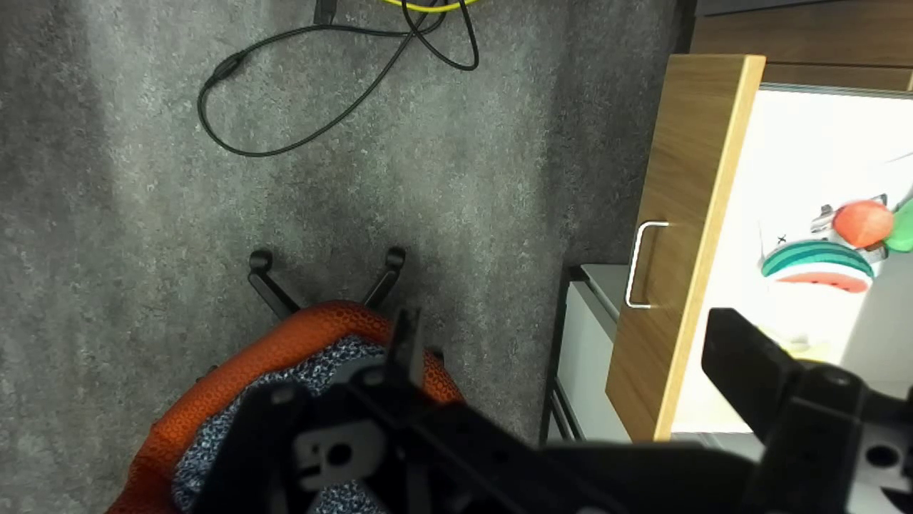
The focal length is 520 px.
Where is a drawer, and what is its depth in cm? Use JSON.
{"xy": [711, 84], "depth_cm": 49.9}
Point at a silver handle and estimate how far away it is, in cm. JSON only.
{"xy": [648, 223], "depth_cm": 58.0}
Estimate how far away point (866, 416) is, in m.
0.11
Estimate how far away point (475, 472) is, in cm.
8.1
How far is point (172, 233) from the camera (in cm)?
138.2
